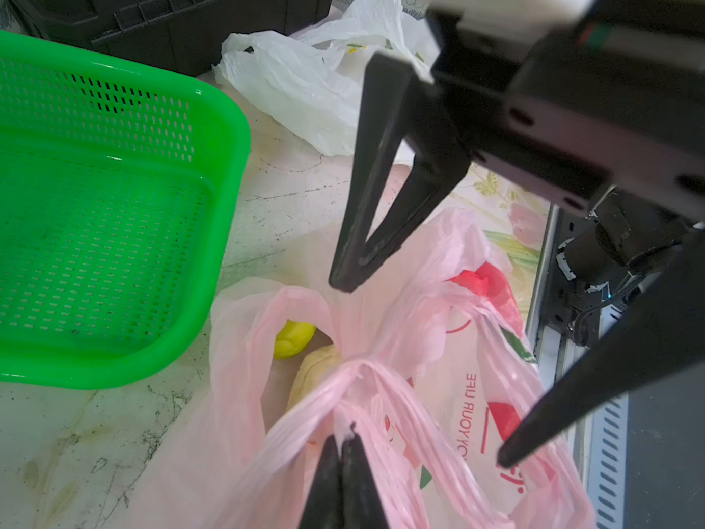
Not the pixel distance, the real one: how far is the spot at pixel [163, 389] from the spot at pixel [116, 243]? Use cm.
14.4 cm

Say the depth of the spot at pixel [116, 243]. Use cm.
33.3 cm

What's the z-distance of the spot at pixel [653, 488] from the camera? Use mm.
369 mm

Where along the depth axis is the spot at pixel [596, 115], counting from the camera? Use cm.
7.7 cm

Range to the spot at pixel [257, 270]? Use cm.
36.2 cm

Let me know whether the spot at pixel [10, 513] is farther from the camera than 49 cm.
no

